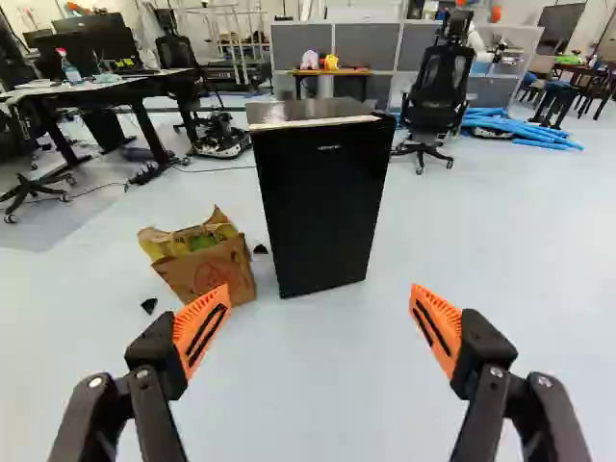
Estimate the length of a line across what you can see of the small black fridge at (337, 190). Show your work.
True size ≈ 45.1 cm
Edge pixels: (262, 202), (384, 184)
Apparent size = √((384 - 262)² + (202 - 184)²) = 123 px
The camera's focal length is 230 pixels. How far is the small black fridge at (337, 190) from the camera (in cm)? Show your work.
Distance from the camera = focal length · true size / apparent size = 230 · 45.1 / 123 = 84.3 cm
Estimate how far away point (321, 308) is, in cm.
110.7
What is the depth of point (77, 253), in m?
1.41
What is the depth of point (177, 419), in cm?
77.1
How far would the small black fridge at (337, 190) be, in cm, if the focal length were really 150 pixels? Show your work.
Distance from the camera = focal length · true size / apparent size = 150 · 45.1 / 123 = 55.0 cm
